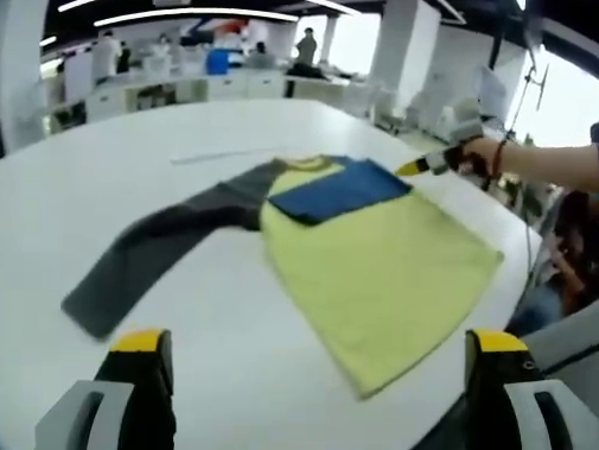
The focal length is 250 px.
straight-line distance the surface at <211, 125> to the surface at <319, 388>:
72 cm.
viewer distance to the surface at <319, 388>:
18 cm.
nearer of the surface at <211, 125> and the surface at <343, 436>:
The surface at <343, 436>.
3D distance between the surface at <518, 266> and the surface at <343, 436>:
44 cm.
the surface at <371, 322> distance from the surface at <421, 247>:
17 cm.
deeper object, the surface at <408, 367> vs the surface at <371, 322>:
The surface at <371, 322>.
